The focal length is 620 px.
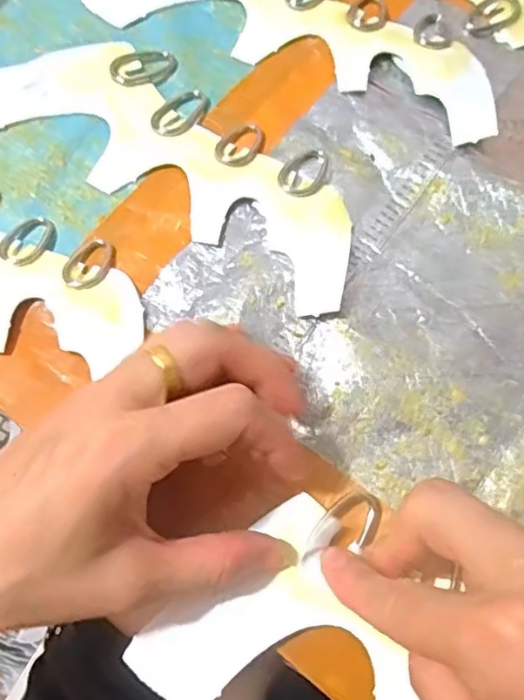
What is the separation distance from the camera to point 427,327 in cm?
27.3

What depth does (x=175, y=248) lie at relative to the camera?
0.955ft

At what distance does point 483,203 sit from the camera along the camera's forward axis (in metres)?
0.29

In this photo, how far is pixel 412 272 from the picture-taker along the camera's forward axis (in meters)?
0.29

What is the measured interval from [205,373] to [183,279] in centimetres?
8.2

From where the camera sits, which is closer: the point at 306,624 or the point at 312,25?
the point at 306,624

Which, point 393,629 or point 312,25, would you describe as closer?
point 393,629

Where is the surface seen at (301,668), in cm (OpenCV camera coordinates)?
(1.5, 12.0, 22.5)

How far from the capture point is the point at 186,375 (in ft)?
0.70

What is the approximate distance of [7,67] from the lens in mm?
338

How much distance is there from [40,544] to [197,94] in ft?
0.77

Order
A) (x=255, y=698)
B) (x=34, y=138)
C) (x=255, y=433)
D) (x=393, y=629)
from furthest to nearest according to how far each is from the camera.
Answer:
(x=255, y=698) → (x=34, y=138) → (x=255, y=433) → (x=393, y=629)

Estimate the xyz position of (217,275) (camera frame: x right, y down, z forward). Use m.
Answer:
(-0.021, -0.034, 0.286)

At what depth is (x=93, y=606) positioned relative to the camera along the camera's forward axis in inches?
7.83

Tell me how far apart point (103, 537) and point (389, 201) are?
0.20 metres

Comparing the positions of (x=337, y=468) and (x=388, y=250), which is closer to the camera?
(x=337, y=468)

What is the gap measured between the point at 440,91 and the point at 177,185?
139 mm

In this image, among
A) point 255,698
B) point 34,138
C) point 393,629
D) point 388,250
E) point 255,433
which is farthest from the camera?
point 255,698

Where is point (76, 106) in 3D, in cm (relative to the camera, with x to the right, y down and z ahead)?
(-9.5, -12.3, 32.4)

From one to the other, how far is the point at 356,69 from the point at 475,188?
0.09 metres

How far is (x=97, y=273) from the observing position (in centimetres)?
28.4

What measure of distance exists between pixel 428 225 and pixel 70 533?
20.8 centimetres

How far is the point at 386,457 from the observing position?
0.829 feet
